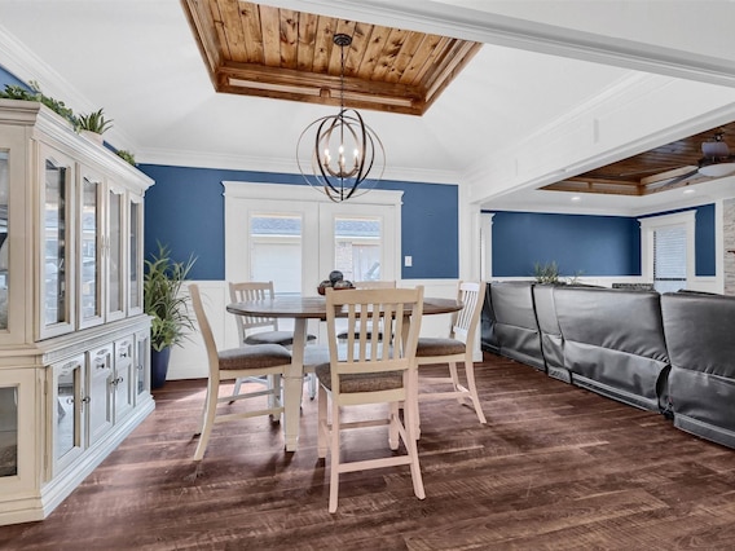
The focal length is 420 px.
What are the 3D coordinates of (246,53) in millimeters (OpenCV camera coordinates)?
(-921, -1698, 3225)

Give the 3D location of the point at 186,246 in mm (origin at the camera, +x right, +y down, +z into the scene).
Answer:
(-1878, -304, 4427)

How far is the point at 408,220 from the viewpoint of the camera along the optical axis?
496cm

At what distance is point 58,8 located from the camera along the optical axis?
236cm

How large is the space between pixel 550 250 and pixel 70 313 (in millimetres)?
6979

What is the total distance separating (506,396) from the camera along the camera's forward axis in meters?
3.55

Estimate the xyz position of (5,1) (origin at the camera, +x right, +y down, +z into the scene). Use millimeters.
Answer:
(-1810, -1373, 2161)

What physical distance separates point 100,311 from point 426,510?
2207 millimetres

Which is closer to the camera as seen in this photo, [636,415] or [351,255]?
[636,415]

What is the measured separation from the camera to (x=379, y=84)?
3.69 meters

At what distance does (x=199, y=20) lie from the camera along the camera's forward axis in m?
2.70

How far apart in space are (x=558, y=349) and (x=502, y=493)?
2.37 meters

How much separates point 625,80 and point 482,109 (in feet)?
3.82

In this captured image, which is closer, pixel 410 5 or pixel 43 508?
pixel 410 5

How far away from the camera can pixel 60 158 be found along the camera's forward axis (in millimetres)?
2161

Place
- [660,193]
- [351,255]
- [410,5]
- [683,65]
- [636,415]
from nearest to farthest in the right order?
[410,5]
[683,65]
[636,415]
[351,255]
[660,193]

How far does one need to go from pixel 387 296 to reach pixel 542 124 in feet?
7.93

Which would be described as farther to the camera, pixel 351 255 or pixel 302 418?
pixel 351 255

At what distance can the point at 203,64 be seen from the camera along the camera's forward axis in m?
3.10

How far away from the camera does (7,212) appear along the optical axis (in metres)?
1.94

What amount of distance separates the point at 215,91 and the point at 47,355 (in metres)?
2.45

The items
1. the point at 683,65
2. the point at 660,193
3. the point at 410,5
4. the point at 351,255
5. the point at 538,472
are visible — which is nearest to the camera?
the point at 410,5

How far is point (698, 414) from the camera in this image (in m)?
2.64
